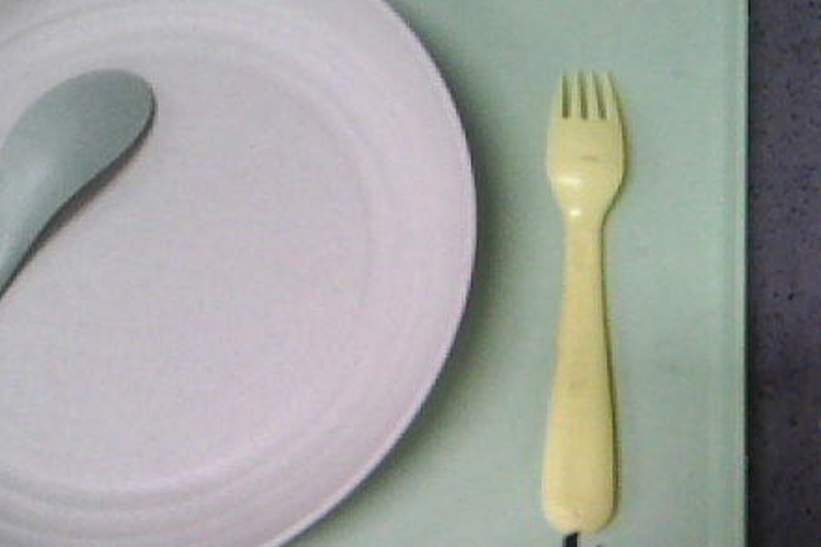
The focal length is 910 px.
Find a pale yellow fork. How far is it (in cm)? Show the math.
Position in the image: (587, 153)
Edge pixels: (580, 531), (585, 73)
Size in the image = sqrt((585 - 580)**2 + (531 - 73)**2) = 458 px
Real size ~ 15.6 cm
Depth = focal length * real size / size in the image = 910 * 15.6 / 458 = 31.0 cm
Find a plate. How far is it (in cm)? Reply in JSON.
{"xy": [215, 348], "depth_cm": 29.4}
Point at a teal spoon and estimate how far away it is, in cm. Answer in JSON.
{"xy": [90, 120], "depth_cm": 29.9}
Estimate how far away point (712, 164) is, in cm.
30.5
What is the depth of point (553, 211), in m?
0.30
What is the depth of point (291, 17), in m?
0.31
